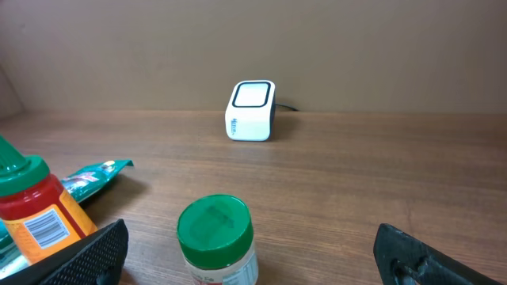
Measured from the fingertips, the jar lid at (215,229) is 13 cm away.
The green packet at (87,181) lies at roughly 37 cm from the camera.
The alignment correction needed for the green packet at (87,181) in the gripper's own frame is 24 cm left and 14 cm down.
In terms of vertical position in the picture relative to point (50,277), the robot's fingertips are further up.
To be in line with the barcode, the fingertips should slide 20 cm left.
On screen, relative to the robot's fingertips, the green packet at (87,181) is higher.
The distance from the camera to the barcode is 25 cm.
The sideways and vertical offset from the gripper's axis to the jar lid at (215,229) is 3 cm left and 8 cm down.
